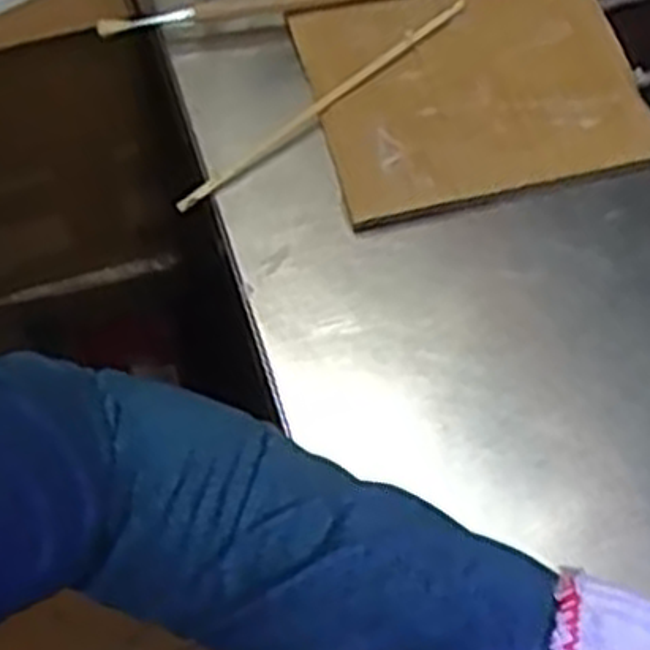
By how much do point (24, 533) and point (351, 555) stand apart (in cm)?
9.6

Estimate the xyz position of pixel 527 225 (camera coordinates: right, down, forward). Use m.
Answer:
(0.102, -0.050, 0.556)

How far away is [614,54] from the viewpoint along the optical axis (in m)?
0.593

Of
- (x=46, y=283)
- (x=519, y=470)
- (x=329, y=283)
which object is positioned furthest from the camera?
(x=46, y=283)

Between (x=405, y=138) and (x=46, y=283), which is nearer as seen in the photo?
(x=405, y=138)

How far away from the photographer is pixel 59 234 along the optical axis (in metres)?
0.948

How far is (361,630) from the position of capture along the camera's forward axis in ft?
1.061

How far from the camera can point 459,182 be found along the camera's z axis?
564 millimetres

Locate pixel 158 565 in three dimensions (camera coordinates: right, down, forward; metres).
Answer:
(-0.054, 0.079, 0.359)

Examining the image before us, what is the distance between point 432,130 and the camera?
0.577 meters

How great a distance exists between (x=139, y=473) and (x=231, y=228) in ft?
0.743

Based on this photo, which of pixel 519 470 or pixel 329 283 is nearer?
pixel 519 470

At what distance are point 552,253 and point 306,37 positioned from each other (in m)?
0.191

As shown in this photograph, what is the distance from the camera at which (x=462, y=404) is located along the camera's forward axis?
50.4cm

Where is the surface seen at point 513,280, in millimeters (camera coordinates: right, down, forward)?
(92, -22, 540)

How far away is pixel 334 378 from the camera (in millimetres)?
513

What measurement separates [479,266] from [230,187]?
137 mm

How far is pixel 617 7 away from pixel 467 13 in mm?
128

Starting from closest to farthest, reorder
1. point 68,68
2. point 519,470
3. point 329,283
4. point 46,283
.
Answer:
point 519,470 < point 329,283 < point 68,68 < point 46,283

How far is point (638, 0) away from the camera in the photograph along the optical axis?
0.694m

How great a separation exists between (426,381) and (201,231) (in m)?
0.501

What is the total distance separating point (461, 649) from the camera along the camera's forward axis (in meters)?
0.306

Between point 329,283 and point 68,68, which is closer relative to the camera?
point 329,283
